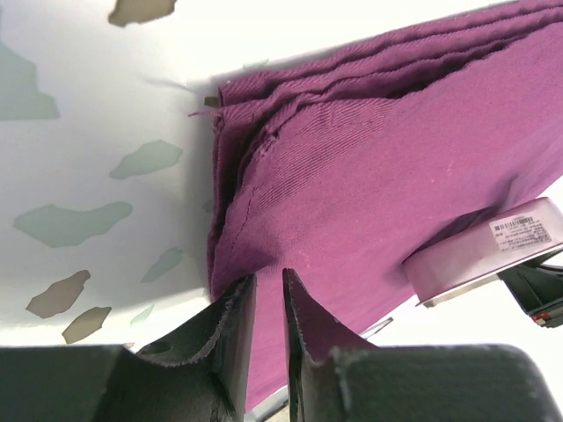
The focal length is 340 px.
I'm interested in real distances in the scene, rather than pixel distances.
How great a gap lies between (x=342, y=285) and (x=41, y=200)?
199 mm

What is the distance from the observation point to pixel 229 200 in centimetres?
9.5

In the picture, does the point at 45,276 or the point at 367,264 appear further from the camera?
the point at 367,264

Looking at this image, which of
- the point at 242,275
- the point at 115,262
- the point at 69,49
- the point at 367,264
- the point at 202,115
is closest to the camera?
the point at 69,49

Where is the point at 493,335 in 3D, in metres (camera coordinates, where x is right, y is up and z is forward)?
(0.512, -0.301, 0.841)

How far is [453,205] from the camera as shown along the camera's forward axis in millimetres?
240

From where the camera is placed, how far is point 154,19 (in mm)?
52

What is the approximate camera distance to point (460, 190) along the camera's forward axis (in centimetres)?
22.4

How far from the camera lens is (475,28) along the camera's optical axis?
0.096 metres

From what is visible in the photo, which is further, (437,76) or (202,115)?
(437,76)

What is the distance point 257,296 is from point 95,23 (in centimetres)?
13.7

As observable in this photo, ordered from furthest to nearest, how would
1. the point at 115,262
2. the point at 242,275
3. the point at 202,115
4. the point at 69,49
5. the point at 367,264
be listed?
the point at 367,264, the point at 242,275, the point at 115,262, the point at 202,115, the point at 69,49

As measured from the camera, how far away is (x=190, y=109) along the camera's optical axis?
6.8cm

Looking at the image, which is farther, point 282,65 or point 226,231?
point 226,231

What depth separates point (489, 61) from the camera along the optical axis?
0.108 m

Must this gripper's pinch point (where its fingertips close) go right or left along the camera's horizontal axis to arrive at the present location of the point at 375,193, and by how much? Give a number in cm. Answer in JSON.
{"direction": "right", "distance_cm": 4.6}

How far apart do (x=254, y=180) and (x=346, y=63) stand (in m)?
0.036

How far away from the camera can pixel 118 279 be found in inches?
3.91

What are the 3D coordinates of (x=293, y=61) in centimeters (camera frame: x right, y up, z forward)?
(0.1, 3.3, 7.3)

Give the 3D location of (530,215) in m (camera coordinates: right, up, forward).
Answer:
(0.207, -0.002, 0.288)

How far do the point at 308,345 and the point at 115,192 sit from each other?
0.052 m

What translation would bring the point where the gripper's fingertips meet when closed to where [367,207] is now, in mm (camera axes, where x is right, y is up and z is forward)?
(44, 28, 7)

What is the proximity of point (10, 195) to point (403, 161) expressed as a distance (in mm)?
123

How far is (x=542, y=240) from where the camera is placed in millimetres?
280

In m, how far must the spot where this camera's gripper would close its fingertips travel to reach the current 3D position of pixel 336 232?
0.037

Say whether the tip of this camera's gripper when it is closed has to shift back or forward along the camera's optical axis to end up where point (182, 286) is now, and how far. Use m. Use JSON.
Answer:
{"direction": "back", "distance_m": 0.024}

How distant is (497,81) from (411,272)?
20.7cm
